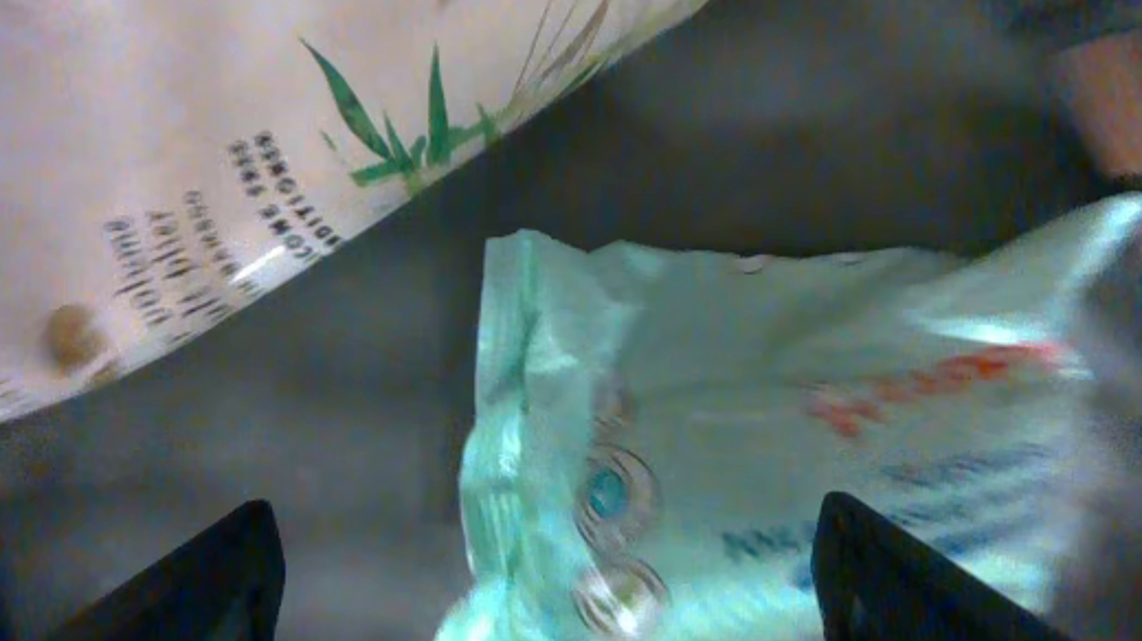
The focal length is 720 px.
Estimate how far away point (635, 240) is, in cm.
13.4
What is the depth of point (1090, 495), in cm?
15.4
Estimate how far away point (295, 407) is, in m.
0.132
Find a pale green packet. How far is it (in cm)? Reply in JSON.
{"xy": [679, 429], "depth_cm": 10.7}
